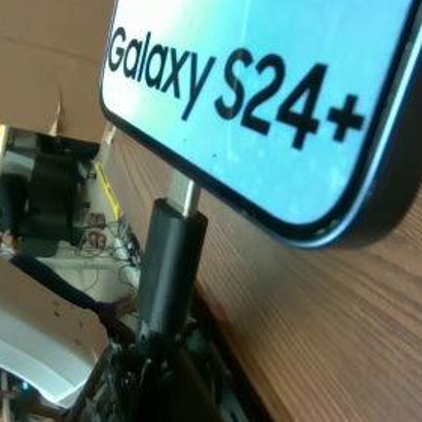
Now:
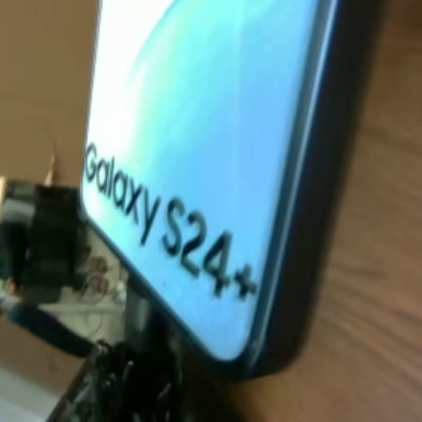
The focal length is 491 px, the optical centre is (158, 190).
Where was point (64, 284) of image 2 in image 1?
[61, 238]
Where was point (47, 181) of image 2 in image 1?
[52, 131]
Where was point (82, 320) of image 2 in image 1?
[77, 275]
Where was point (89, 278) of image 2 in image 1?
[87, 233]
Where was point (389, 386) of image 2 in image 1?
[404, 352]
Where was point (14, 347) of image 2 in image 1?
[19, 294]
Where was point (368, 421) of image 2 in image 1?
[378, 386]
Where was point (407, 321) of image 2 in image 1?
out of view
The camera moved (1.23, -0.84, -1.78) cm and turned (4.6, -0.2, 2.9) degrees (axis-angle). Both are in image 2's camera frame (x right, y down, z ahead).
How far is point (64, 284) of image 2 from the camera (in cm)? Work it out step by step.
In image 1: (61, 238)
Lens distortion: small
With the camera's turn undone = (61, 238) rotated by (-4.6, 0.2, -2.9) degrees = (65, 283)
Disparity in x = 65 - 64 = 1 px, too small to triangulate
Depth by eye ≈ 290.8 cm
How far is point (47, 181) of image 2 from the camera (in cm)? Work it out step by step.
In image 1: (52, 131)
Lens distortion: small
With the camera's turn undone = (52, 131) rotated by (-4.6, 0.2, -2.9) degrees = (53, 176)
Disparity in x = 53 - 47 = 6 px, too small to triangulate
Depth by eye ≈ 88.7 cm
